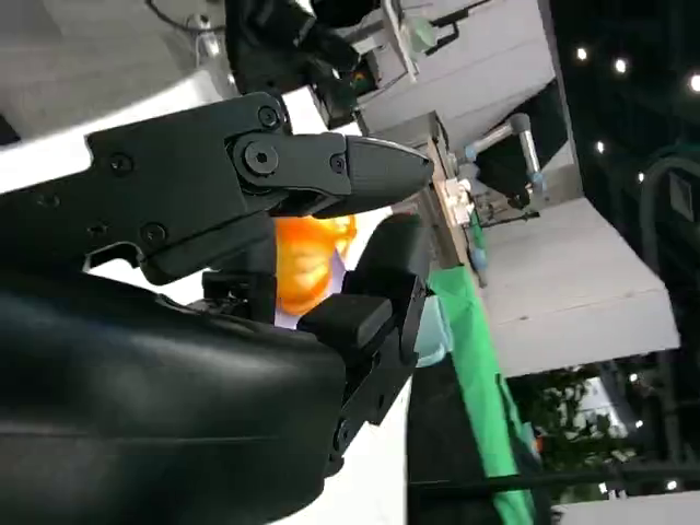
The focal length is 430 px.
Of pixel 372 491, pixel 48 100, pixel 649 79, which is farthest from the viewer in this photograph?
pixel 649 79

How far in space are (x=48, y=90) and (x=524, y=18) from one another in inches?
92.48

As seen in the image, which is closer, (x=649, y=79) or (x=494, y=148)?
(x=494, y=148)

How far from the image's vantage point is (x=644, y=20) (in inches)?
124.00

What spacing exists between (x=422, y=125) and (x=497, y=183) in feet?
2.346

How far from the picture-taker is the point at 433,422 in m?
0.904

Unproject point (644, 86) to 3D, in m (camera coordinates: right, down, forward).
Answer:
(2.366, -1.445, 3.412)

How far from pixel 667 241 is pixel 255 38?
458.5 cm

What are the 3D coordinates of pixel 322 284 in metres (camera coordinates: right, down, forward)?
(-0.023, 0.015, 0.350)

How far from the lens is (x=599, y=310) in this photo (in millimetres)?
2475

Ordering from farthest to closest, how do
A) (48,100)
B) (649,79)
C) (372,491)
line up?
1. (649,79)
2. (48,100)
3. (372,491)

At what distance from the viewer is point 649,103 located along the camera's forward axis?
3319mm

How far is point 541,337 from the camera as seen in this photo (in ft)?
8.607

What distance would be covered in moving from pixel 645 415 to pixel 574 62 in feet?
11.582

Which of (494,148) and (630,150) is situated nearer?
(494,148)

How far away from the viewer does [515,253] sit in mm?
2986

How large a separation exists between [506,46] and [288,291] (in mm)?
2647

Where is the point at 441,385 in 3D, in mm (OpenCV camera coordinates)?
(207, 272, 975)

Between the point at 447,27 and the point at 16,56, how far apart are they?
1951 millimetres

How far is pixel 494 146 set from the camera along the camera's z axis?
2548mm

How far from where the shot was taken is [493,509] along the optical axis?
28.22 inches

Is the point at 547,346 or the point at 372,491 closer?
the point at 372,491

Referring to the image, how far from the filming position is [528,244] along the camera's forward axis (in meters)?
2.996
